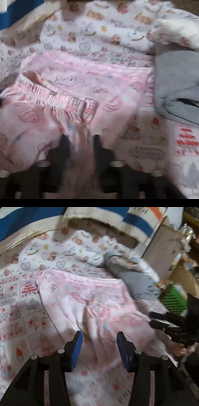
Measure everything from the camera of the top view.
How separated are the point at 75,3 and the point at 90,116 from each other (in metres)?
0.314

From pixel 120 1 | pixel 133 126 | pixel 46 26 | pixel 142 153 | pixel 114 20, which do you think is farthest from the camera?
pixel 46 26

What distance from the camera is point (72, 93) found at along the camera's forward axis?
199mm

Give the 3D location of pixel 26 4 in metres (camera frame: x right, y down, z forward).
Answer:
(-0.192, -0.273, 0.260)

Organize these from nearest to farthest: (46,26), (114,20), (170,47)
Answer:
(170,47), (114,20), (46,26)

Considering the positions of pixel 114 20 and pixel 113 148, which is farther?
pixel 114 20

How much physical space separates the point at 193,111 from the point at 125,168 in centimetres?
14.3

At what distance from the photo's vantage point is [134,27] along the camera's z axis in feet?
1.011

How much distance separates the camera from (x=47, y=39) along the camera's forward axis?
37.9cm

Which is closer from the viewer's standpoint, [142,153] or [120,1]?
[142,153]

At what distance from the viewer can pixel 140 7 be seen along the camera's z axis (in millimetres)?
266

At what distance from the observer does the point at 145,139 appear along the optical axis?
0.151 meters

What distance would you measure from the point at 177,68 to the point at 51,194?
214 mm

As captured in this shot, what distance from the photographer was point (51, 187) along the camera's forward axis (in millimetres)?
62

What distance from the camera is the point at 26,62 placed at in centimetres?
25.5

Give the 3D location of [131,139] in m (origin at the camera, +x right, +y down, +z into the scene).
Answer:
(0.040, 0.048, 0.153)

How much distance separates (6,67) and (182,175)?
1.583ft

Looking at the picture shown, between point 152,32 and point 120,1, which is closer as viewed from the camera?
point 152,32

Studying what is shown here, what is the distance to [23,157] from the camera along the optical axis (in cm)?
12.4

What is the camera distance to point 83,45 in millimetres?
375

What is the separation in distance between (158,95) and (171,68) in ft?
0.154

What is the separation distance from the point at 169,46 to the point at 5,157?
30.1cm

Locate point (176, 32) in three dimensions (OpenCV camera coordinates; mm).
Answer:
(110, -92, 144)
